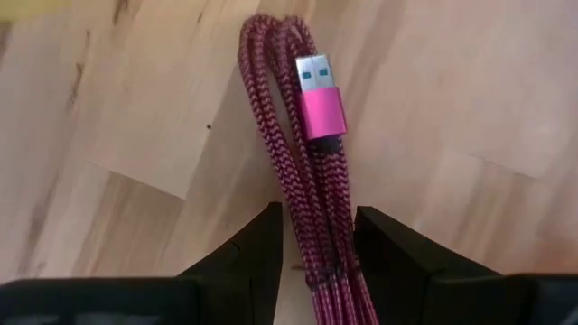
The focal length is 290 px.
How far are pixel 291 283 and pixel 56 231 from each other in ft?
0.318

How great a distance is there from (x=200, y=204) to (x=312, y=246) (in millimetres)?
48

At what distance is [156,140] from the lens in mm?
117

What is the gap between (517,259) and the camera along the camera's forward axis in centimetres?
11.7

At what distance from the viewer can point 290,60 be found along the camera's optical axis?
105 millimetres

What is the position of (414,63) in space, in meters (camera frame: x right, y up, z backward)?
(0.047, 0.040, -0.116)

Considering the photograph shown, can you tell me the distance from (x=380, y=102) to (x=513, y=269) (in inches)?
3.38

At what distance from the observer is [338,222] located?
0.105 meters

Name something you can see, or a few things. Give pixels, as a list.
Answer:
- purple braided cable [312,171]

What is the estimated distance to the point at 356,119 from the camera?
4.58 inches

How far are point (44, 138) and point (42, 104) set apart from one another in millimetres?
14

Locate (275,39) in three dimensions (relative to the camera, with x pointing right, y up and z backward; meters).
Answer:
(-0.007, 0.046, -0.107)

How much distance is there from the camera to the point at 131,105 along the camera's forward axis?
0.382 ft

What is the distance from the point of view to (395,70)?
116 millimetres

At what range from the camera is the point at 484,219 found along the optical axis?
116mm
